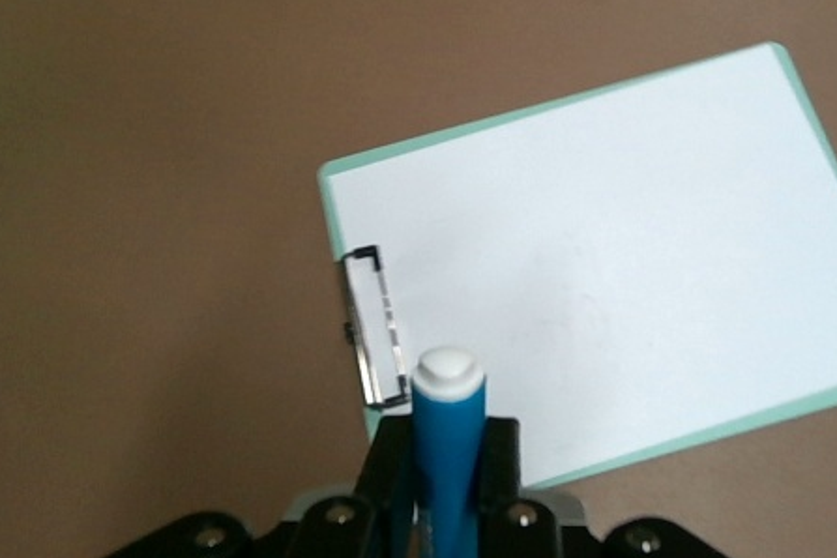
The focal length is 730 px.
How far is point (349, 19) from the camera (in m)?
0.501
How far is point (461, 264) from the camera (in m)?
0.435
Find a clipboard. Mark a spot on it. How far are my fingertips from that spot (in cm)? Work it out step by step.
Where the fingertips would meet: at (453, 465), depth ≈ 16.4 cm
Clipboard: at (652, 259), depth ≈ 42.8 cm
Ahead = object depth - fingertip depth = 42.8 - 16.4 = 26.4 cm
Right of the fingertips ≈ 10.0 cm
Down from the fingertips ≈ -2.6 cm
Distance = √(ahead² + right² + down²) = √(26.4² + 10.0² + (-2.6)²) = 28.3 cm
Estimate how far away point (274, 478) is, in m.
0.404
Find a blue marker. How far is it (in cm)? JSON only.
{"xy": [448, 377], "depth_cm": 14.1}
